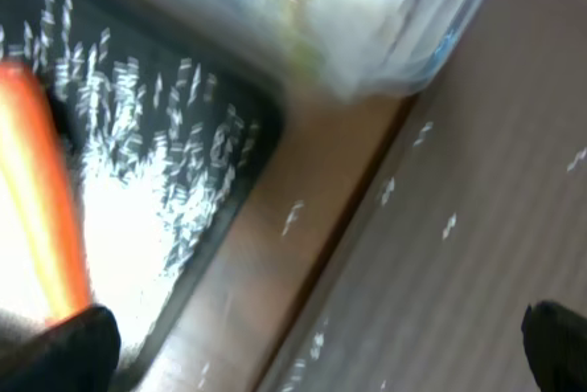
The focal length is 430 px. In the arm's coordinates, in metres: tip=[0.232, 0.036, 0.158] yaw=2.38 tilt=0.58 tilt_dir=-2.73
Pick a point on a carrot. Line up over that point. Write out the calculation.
Carrot: at (12, 118)
Going straight down, the gripper lands at: (252, 250)
Offset right in the picture ≈ -0.119 m
Offset up in the picture ≈ 0.066 m
Picture right, in the arm's axes = (cos(yaw), sin(yaw)) = (cos(2.38), sin(2.38)) = (-0.724, 0.690)
Picture up, in the arm's axes = (-sin(yaw), cos(yaw)) = (-0.690, -0.724)
Move = offset right * picture right + offset up * picture up = -0.119 * (-0.724, 0.690) + 0.066 * (-0.690, -0.724) = (0.041, -0.130) m
Target = tip + move = (0.232, 0.036) + (0.041, -0.130) = (0.273, -0.094) m
Length of the move = sqrt(0.041^2 + (-0.130)^2) = 0.136 m
Lined up already (within 0.02 m)? 0.136 >= 0.02, so no
